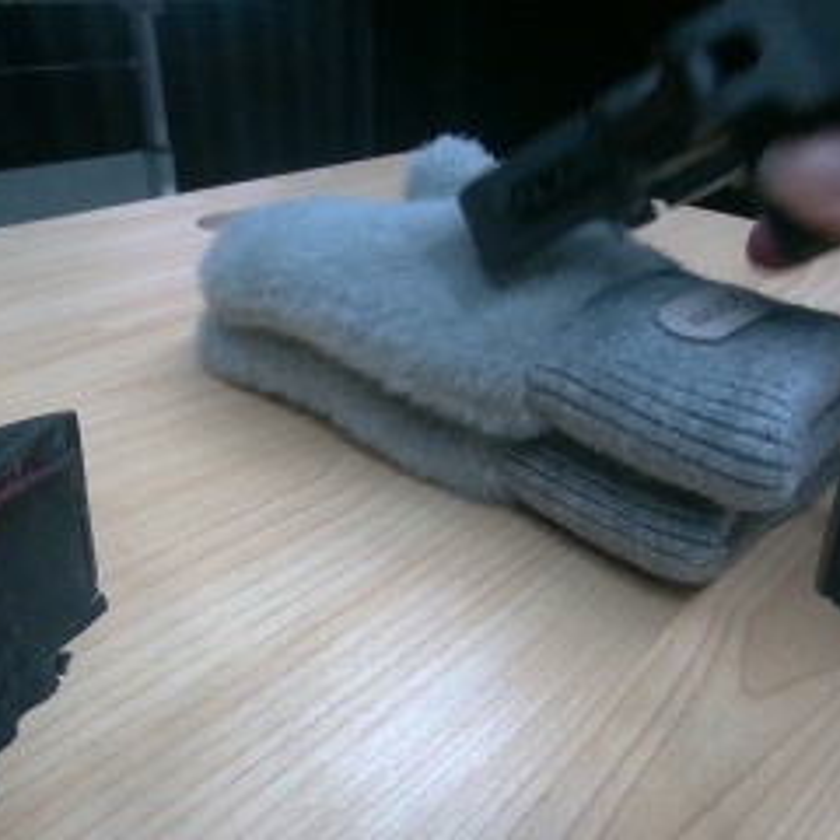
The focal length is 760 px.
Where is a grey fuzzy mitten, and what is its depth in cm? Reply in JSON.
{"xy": [712, 383], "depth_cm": 16.5}
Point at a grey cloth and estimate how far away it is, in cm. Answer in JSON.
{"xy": [645, 519], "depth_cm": 18.5}
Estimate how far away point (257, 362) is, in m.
0.27
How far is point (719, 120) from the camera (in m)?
0.14
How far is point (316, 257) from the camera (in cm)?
23.4
